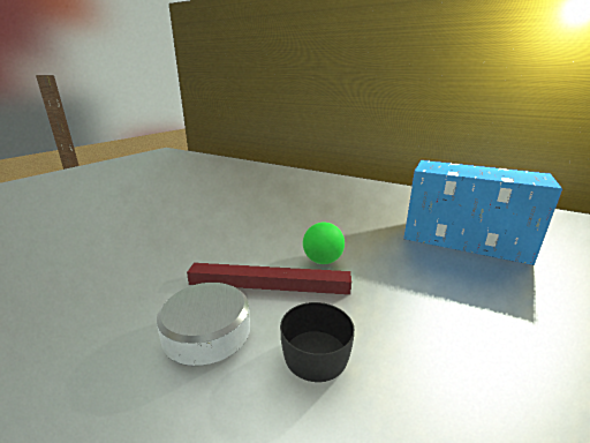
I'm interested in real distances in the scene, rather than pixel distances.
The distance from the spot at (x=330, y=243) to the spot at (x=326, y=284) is 5.5 centimetres.
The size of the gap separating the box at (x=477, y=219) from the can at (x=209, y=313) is 28.8 centimetres.
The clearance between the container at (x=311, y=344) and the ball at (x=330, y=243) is 10.6 centimetres.
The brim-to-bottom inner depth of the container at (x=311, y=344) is 3.3 centimetres.
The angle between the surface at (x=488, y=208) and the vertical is 0°.
